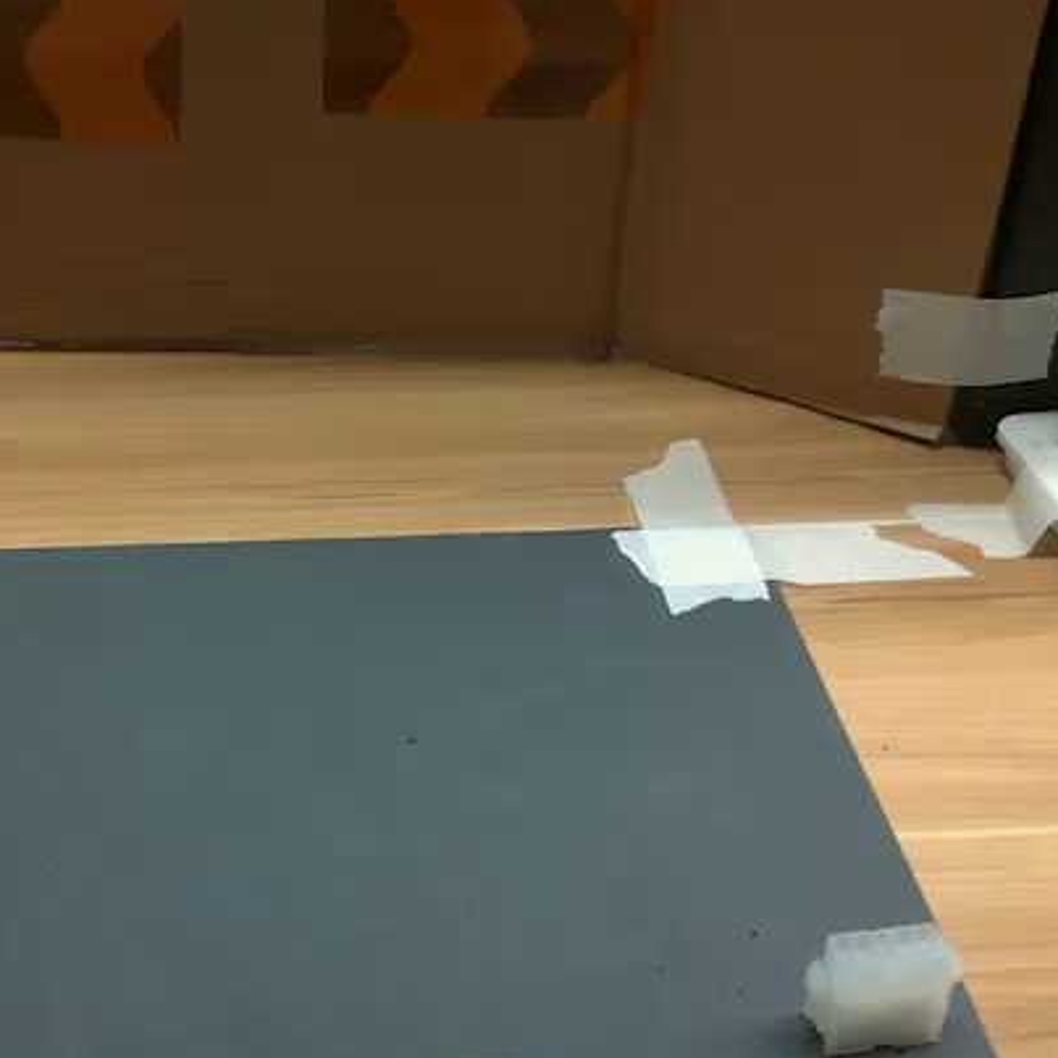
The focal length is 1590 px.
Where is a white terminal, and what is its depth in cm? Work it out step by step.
Location: (883, 983)
Opposite edges: (806, 997), (959, 980)
Span in pixels = sqrt((959 - 806)**2 + (997 - 980)**2) = 154 px
Real span ~ 3.0 cm
Depth = focal length * real span / span in pixels = 1590 * 3.0 / 154 = 31.0 cm
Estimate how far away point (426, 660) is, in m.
0.43
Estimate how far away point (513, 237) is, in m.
0.56
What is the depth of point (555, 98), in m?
0.53
